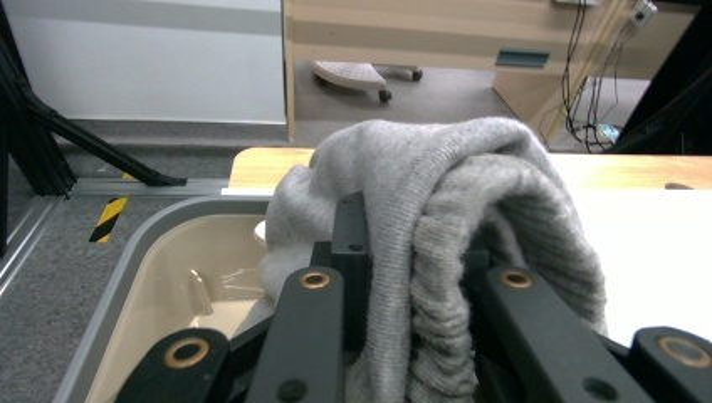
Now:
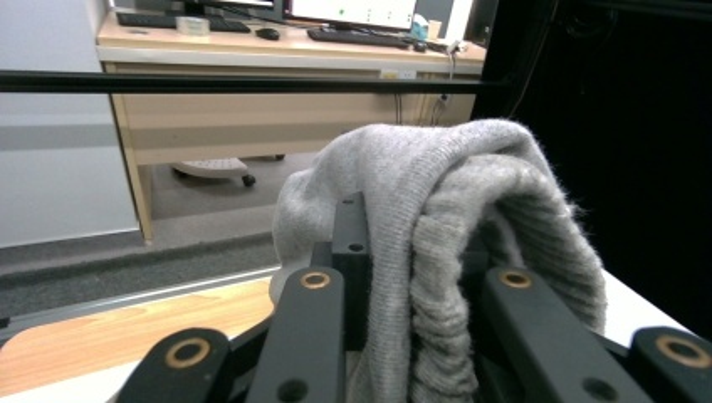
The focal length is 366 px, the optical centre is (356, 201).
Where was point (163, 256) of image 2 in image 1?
hidden
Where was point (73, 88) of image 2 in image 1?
out of view
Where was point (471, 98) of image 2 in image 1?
[683, 20]
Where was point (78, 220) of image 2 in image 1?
[238, 106]
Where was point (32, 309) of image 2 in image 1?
[201, 176]
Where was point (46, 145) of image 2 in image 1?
[224, 27]
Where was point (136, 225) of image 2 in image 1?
[284, 120]
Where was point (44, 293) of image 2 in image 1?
[209, 165]
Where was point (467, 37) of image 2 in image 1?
out of view
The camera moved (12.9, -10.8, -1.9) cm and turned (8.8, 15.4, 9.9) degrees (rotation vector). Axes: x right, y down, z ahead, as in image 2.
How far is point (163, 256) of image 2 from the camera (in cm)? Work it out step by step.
Same point in image 1: hidden, so can't triangulate
Depth by eye ≈ 135.5 cm
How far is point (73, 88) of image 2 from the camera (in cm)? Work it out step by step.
Same point in image 1: out of view, so can't triangulate
Depth by eye ≈ 80.4 cm
